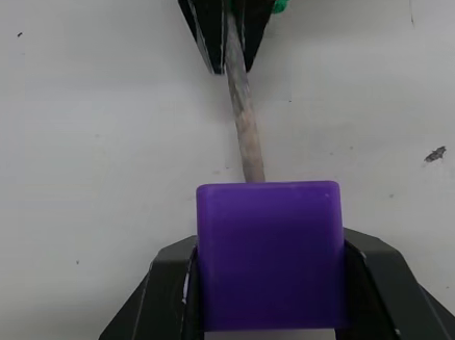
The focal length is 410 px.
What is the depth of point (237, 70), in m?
0.102
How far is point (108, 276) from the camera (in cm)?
10.3
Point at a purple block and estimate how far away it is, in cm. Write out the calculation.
Position in the image: (270, 253)
Opposite edges: (269, 182), (273, 328)
Apparent size = √((273 − 269)² + (328 − 182)²) = 146 px
Actual size ≈ 2.8 cm
Depth = focal length × actual size / apparent size = 410 × 2.8 / 146 = 7.9 cm
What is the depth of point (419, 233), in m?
0.106
